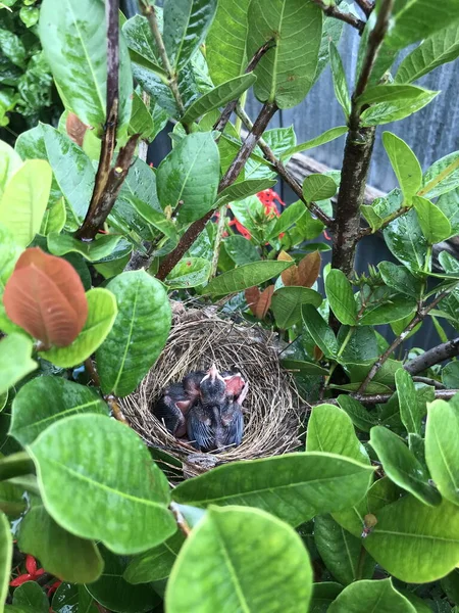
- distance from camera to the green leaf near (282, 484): 15.0 in
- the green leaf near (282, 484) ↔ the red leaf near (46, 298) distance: 5.3 in
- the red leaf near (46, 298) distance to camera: 14.8 in
